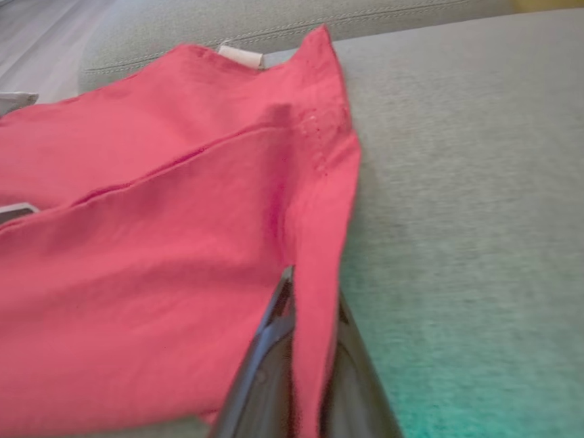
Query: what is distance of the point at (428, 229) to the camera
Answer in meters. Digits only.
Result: 0.119
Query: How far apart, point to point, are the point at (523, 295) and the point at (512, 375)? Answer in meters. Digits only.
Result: 0.026
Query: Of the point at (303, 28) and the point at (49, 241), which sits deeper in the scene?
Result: point at (303, 28)
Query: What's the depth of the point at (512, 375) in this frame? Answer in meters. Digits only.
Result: 0.085
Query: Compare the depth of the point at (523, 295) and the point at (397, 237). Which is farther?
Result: point at (397, 237)
